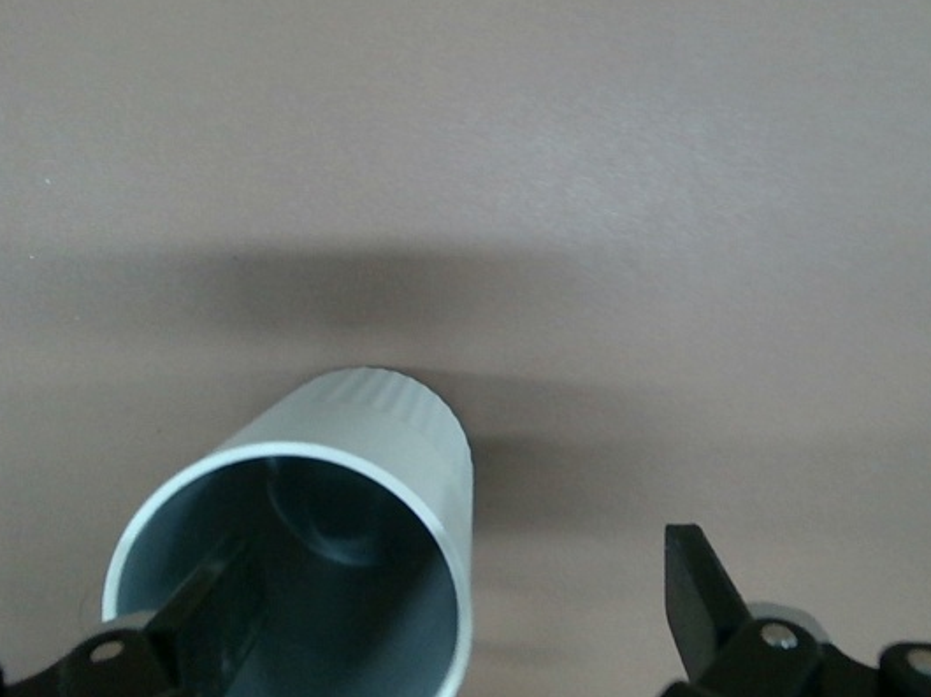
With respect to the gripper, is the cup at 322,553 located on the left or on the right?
left
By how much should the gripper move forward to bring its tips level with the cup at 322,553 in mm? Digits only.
59
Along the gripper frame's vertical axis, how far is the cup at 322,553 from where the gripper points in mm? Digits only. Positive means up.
-35
